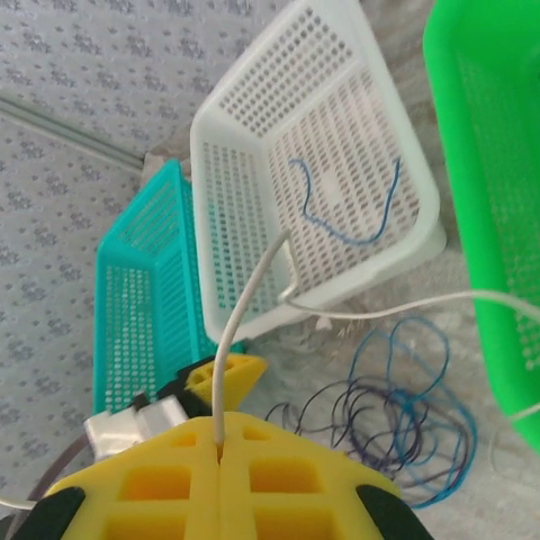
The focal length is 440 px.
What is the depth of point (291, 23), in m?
0.50
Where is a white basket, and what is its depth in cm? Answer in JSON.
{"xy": [308, 95], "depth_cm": 56.4}
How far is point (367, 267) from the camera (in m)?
0.33
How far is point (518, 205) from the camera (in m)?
0.30
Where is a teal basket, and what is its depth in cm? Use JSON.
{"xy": [151, 336], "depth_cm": 73.4}
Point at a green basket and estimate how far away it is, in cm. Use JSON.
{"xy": [498, 55], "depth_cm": 35.4}
